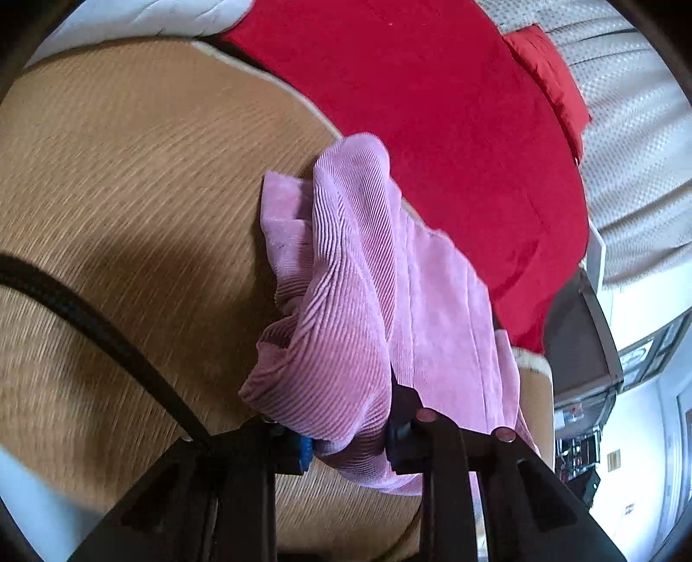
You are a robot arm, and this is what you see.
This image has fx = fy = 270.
Out of the red blanket @ x=433, y=130 and pixel x=194, y=262, which is closer in? -> pixel x=194, y=262
What's the distance from my viewpoint to the woven straw mat @ x=130, y=195 in centimeters? A rough figure will do. Digits only. -> 9
What is the depth value of pixel x=270, y=444 in centimeters? A rough figure will do. Digits only. -> 7
Estimate how far the red blanket @ x=433, y=130 lies from the woven straw mat @ x=130, y=195 in the physical scene. (Unit: centimeters) A rough figure will do. Digits only. -> 43
Which is closest to the camera between pixel x=456, y=224 and pixel x=174, y=208? -> pixel x=174, y=208
What's the distance to pixel x=187, y=231 from the camera position in centimeters? A rough figure will do. Digits only. -> 11
For pixel x=465, y=278 and pixel x=455, y=433, how much farther from the camera is the first in centimeters? A rough figure will do. Digits only. -> 18
